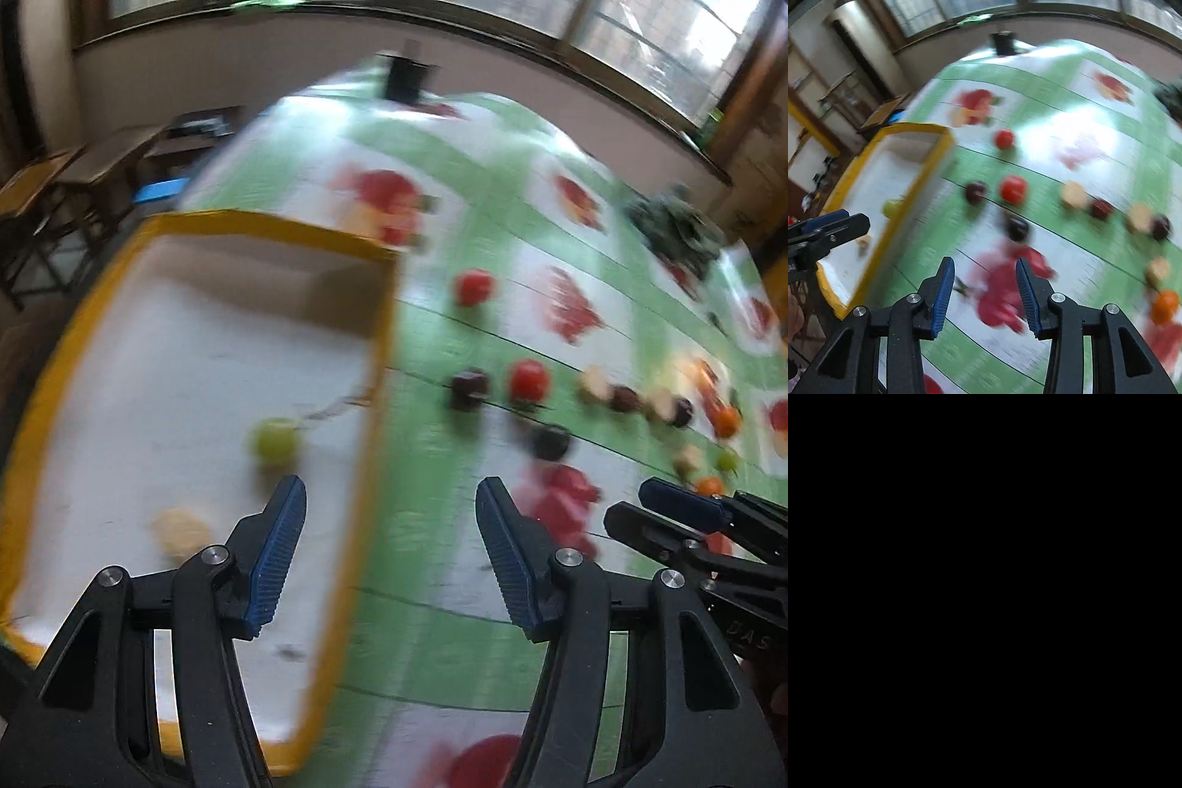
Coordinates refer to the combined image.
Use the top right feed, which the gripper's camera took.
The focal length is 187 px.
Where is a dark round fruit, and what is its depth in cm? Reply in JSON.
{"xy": [975, 192], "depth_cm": 20.7}
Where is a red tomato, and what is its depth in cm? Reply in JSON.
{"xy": [1013, 189], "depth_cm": 18.8}
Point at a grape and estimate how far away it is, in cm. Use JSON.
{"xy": [890, 207], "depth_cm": 23.0}
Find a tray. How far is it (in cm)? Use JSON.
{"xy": [920, 178], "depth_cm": 20.6}
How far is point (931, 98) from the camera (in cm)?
31.5
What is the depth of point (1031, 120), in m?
0.255
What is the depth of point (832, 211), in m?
0.266
